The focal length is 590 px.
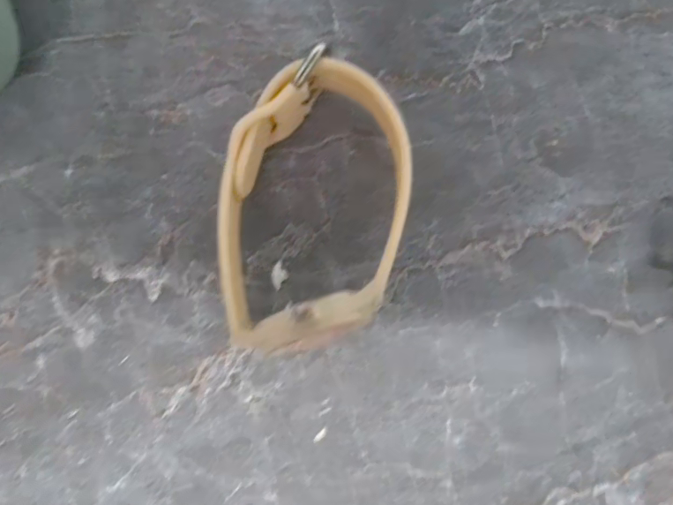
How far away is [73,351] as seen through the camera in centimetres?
16.9

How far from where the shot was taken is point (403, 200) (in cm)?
15.2

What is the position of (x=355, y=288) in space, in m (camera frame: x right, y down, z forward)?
(0.005, 0.010, 0.172)

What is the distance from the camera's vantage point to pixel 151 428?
0.550 ft

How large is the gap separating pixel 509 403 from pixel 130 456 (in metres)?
0.111

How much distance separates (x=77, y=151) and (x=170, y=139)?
2.9 cm

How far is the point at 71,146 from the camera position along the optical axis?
0.568 feet

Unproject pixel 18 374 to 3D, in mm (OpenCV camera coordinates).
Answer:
(-96, 35, 168)

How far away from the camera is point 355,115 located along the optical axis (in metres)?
0.176

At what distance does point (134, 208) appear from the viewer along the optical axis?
0.172 metres

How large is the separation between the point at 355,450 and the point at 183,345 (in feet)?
0.190

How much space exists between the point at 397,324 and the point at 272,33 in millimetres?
87

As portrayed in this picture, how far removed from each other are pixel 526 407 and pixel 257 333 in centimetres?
8.0

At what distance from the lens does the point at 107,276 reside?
17.1 cm

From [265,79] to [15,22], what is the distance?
78 millimetres

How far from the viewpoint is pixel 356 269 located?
0.566 ft

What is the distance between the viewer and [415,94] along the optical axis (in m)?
0.176

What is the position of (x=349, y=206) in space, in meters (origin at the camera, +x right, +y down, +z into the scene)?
(0.003, -0.012, 0.174)
